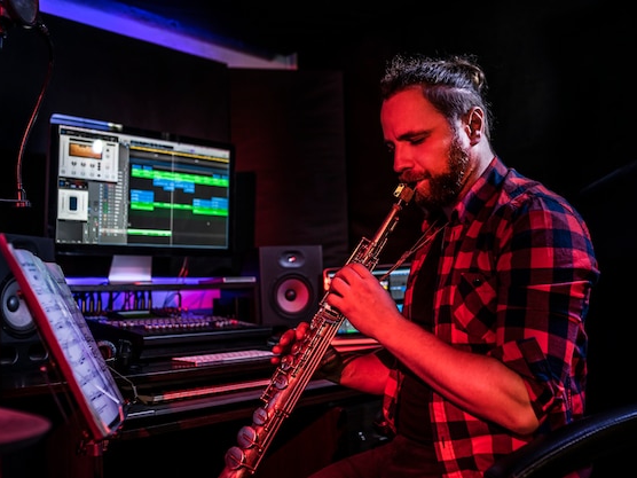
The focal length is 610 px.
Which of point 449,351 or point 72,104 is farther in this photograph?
point 72,104

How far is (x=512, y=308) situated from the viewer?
4.08 ft

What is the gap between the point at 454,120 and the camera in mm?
1558

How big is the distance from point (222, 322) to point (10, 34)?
4.34ft

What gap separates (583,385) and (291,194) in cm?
183

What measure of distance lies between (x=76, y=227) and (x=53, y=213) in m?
0.09

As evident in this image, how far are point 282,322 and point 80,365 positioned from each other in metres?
1.33

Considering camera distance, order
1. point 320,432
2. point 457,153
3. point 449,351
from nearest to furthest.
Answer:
point 449,351, point 457,153, point 320,432

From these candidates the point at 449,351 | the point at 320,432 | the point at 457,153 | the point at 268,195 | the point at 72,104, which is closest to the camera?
the point at 449,351

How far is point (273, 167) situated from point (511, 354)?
6.34 ft

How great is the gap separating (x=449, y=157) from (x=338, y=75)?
5.23 ft

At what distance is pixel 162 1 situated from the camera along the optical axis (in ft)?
8.60

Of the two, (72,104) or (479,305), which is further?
(72,104)

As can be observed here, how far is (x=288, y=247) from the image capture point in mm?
2463

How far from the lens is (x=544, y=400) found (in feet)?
3.86

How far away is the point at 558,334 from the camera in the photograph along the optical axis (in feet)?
3.92

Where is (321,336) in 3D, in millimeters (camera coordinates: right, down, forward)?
(8, 257, 1611)

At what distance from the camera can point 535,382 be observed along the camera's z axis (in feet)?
3.88

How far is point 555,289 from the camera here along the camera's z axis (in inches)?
48.1

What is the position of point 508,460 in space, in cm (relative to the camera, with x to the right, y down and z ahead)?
(30, 35, 95)

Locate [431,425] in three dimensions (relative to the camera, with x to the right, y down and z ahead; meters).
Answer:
(0.26, 0.44, 1.42)

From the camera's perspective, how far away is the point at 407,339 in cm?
130

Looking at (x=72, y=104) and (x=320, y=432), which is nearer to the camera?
(x=320, y=432)
